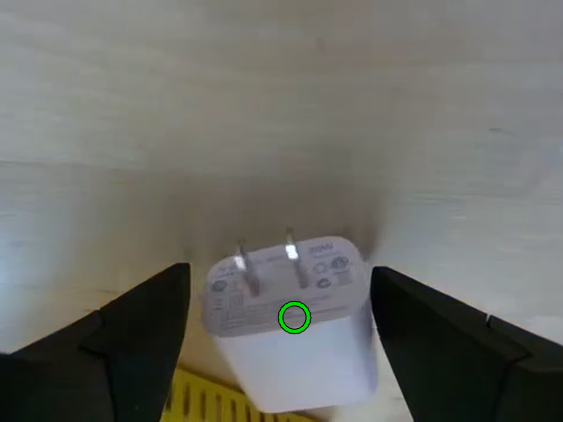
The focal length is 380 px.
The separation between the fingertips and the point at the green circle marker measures 0.8 in.
